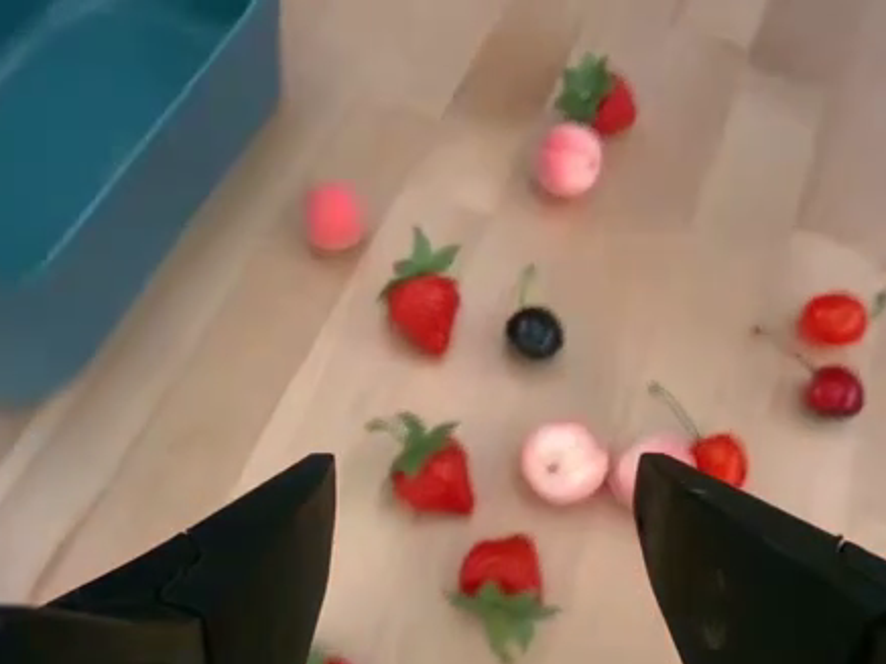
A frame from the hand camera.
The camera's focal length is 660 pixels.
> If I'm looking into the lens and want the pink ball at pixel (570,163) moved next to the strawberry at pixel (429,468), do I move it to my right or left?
Right
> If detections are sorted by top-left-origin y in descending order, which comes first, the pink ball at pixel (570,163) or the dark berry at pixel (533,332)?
The dark berry
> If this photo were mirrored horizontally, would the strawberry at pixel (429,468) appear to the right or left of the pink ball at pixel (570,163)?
Right
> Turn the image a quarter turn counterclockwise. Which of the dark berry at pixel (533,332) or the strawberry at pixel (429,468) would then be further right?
The strawberry
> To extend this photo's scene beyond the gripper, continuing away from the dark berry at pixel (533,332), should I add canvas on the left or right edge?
Left
